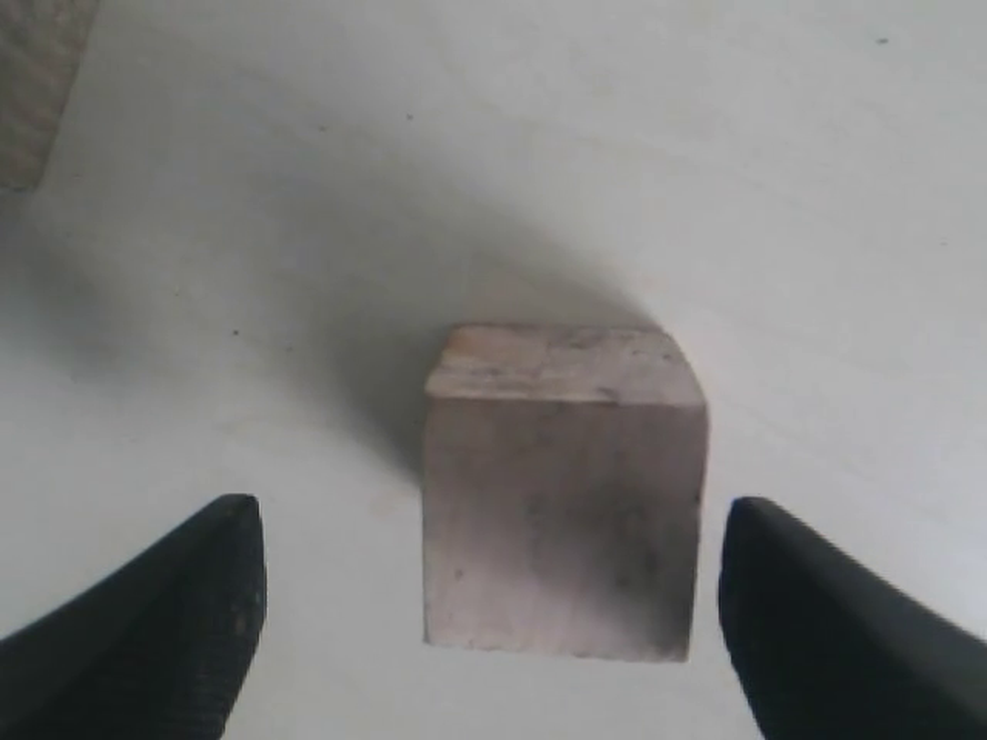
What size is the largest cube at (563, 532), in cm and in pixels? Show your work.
Physical size ≈ 5.4 cm
Edge pixels: (561, 653), (568, 328)
Size in pixels = sqrt((568 - 561)^2 + (653 - 328)^2) = 325 px
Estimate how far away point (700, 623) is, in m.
0.156
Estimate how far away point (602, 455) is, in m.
0.102
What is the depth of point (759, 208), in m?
0.131
